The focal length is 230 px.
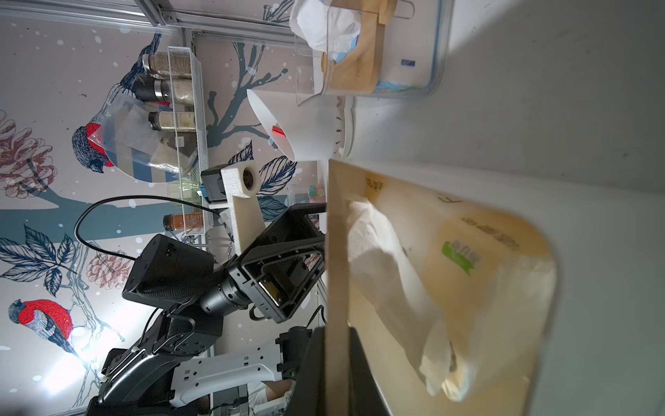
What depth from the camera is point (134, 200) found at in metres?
0.684

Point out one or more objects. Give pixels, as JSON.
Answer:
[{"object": "thin board", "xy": [336, 252]}]

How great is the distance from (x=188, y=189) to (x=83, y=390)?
0.657 metres

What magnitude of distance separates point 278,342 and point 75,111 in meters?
0.769

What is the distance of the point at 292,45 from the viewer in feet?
2.420

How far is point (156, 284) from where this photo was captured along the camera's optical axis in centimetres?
23.2

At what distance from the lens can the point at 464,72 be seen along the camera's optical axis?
0.610 feet

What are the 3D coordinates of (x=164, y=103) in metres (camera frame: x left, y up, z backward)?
(0.441, 0.247, -0.606)

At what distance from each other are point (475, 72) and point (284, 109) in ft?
0.933

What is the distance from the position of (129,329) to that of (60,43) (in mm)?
748

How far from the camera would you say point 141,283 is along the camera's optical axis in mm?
226

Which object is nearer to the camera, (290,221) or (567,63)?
(567,63)

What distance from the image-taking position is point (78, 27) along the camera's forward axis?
1.953 ft

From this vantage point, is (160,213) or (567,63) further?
(160,213)

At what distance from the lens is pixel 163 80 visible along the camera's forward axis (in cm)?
58.8

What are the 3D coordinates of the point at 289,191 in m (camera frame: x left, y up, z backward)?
(0.120, 0.037, -0.637)

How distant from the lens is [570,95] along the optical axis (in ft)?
0.404
